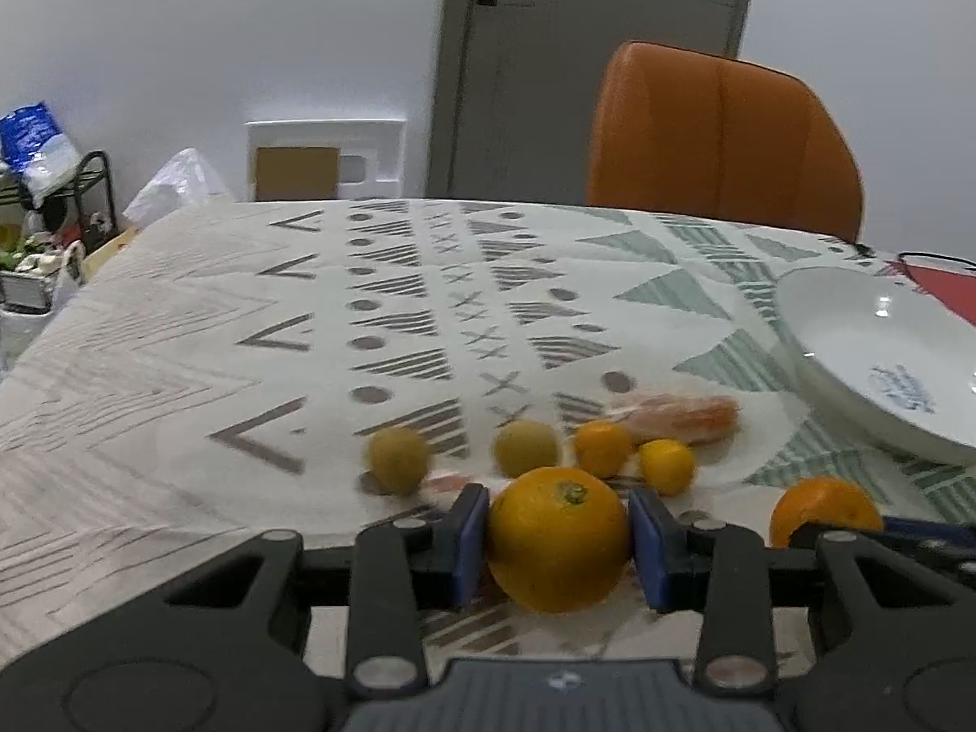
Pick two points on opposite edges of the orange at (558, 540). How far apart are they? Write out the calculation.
Actual span: about 3.4 cm
Edges: (558, 468), (558, 612)
Apparent span = 612 - 468 = 144 px
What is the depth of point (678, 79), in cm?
75.2
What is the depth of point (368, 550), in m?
0.088
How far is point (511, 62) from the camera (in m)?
1.515
